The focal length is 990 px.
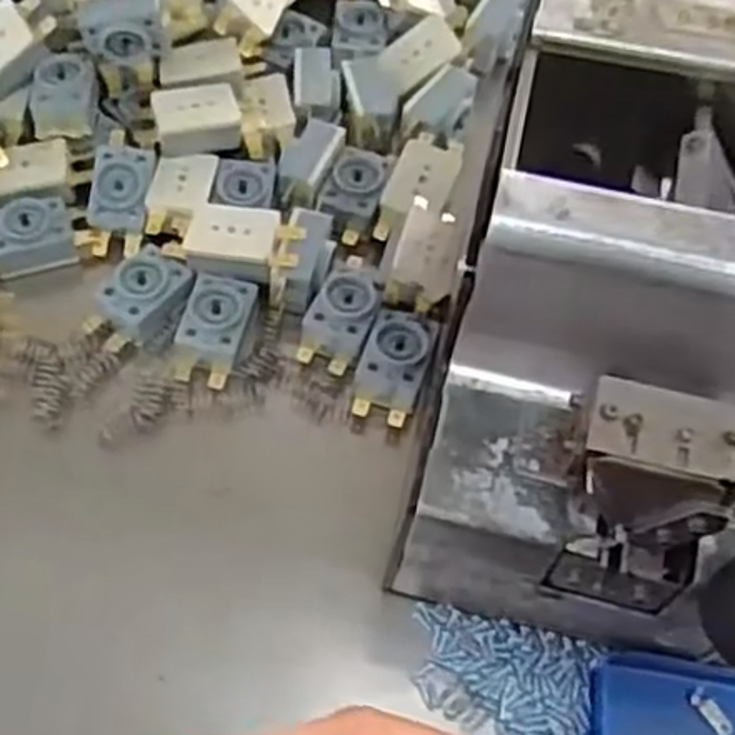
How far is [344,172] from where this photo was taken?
1.483 feet

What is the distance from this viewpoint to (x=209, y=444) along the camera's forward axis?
0.400 meters

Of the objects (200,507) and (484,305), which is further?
(200,507)

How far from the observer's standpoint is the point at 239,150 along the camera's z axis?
0.458 metres

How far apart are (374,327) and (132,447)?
11.1 centimetres

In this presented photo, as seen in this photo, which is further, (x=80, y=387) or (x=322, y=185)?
(x=322, y=185)

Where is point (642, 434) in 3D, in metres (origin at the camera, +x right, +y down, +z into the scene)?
(0.077, 0.019, 0.292)

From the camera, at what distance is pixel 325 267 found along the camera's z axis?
42.1cm

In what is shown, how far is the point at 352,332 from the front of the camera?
41.0cm

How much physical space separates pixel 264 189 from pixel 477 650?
0.220m

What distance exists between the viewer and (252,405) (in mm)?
406

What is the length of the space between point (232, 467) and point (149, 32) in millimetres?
201

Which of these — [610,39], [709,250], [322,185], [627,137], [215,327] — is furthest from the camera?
[322,185]

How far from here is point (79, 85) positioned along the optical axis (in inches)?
17.28

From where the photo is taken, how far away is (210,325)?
0.405 metres

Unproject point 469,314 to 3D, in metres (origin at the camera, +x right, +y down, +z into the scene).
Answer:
(0.030, -0.016, 0.307)

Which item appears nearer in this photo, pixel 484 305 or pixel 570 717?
pixel 484 305

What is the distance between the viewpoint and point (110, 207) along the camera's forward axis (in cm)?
43.2

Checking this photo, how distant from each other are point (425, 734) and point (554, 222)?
13.9 cm

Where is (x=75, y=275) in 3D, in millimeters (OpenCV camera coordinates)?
(-132, -42, 438)

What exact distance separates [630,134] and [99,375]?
225 millimetres

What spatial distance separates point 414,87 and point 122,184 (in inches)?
5.73

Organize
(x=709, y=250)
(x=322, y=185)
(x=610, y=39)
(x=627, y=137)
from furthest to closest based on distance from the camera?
(x=322, y=185)
(x=627, y=137)
(x=610, y=39)
(x=709, y=250)
